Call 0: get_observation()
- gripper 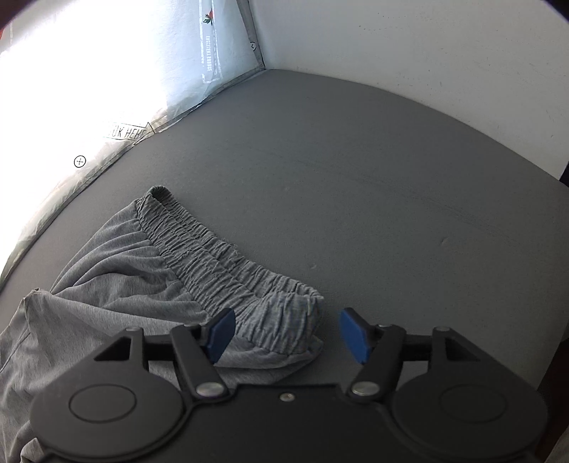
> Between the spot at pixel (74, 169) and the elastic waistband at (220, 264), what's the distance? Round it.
Around 47 cm.
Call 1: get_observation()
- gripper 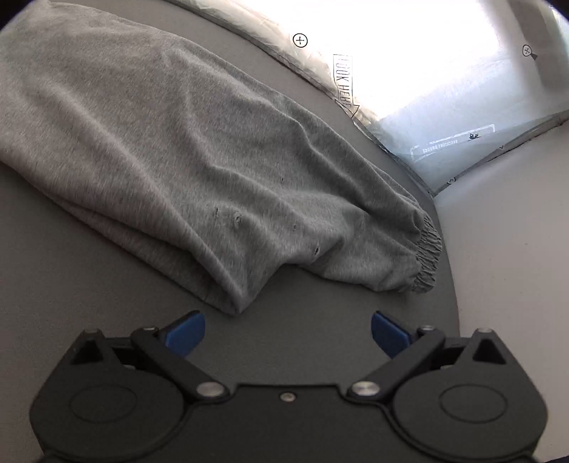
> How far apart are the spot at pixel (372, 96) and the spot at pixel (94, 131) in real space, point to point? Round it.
approx 50 cm
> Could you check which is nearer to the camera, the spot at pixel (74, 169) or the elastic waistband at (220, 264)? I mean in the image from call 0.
Going with the elastic waistband at (220, 264).
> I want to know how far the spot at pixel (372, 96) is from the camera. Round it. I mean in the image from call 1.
Roughly 46 cm from the viewpoint.
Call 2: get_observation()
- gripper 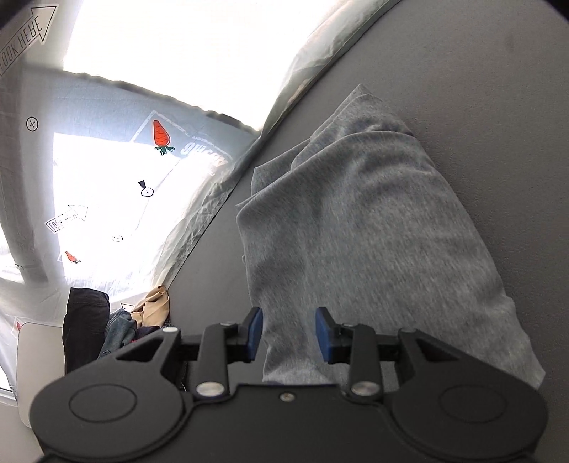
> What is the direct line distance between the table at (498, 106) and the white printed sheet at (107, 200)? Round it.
About 62 cm apart.
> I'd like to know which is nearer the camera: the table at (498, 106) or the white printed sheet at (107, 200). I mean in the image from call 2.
I'd say the table.
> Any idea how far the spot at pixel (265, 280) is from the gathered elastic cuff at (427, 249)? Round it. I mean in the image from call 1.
About 26 cm, straight-line.
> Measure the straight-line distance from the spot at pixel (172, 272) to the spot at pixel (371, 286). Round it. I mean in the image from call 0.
roughly 20 cm
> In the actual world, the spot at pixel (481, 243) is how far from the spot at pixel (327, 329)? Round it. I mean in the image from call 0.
Roughly 19 cm in a straight line.
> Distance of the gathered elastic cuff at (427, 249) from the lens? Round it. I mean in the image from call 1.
Looks like 34 cm.
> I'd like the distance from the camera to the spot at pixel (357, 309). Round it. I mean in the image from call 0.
The camera is 22 cm from the spot at pixel (357, 309).
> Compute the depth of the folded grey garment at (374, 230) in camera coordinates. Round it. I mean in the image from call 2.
Around 15 cm.
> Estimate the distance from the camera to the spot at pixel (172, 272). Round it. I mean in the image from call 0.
Approximately 26 cm.
